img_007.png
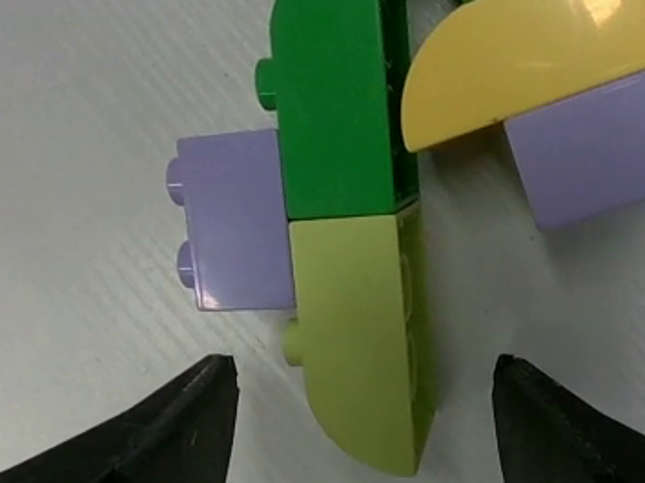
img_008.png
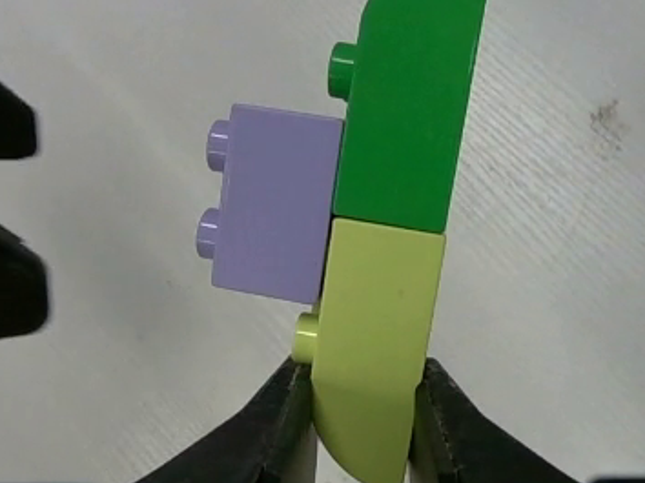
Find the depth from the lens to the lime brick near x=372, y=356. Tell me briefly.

The depth is 0.123 metres.

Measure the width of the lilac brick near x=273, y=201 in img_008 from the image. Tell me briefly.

Approximately 0.019 metres.

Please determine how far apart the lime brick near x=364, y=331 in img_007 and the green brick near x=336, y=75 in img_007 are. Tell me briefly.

~0.043 metres

